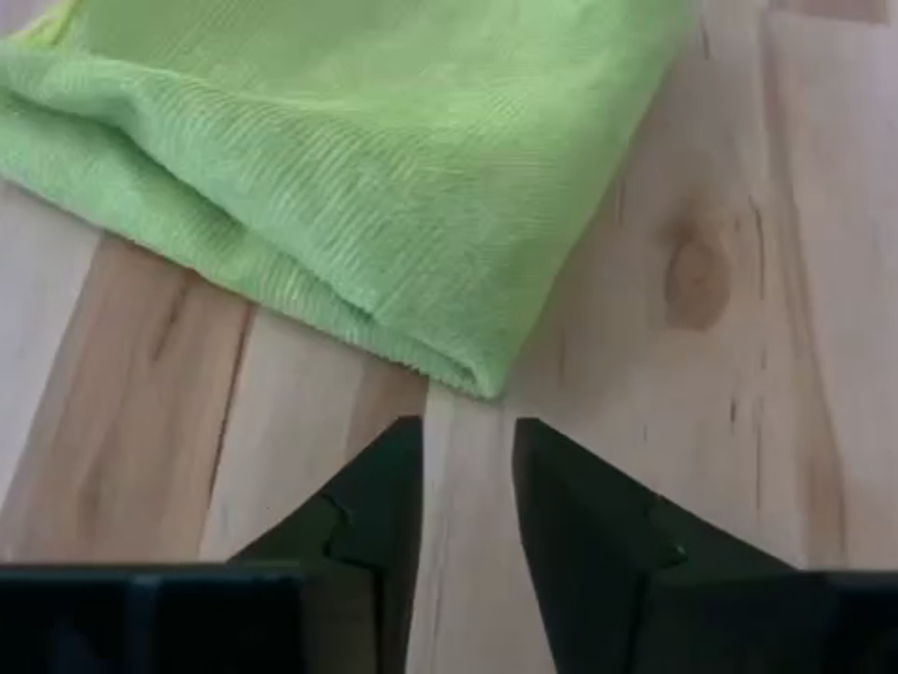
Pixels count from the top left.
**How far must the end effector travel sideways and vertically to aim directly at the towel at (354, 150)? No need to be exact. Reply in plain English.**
In the wrist camera view, aligning the jaws with the towel takes a move of 2 cm left and 5 cm up.

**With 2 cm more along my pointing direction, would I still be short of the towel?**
Yes.

